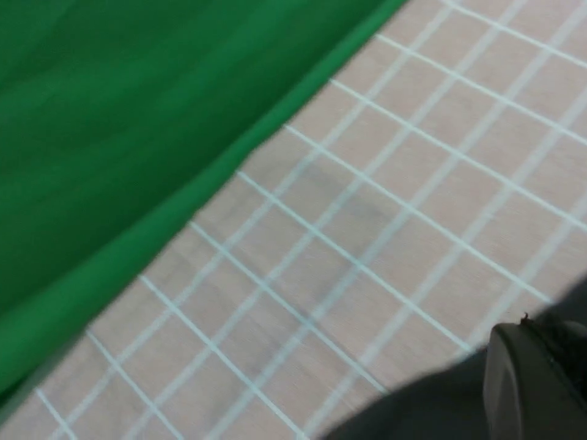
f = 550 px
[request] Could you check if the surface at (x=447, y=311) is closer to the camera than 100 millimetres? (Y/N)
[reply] N
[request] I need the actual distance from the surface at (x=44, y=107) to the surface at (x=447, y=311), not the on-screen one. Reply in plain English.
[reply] The estimated distance from the surface at (x=447, y=311) to the surface at (x=44, y=107) is 226 millimetres.
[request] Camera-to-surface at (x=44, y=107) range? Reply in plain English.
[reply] Judging by eye, the surface at (x=44, y=107) is 259 millimetres from the camera.
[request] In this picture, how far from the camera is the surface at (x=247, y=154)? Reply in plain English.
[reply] Measured from the camera, the surface at (x=247, y=154) is 373 millimetres away.
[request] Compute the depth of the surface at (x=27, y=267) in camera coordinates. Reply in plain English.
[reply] Relative to the camera, the surface at (x=27, y=267) sits at a depth of 309 millimetres.
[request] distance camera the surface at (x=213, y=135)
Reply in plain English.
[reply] In this image, the depth of the surface at (x=213, y=135) is roughly 347 millimetres.
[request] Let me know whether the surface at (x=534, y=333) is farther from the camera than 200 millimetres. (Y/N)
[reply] N
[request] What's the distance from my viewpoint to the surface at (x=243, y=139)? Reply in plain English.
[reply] Measured from the camera, the surface at (x=243, y=139) is 365 millimetres away.
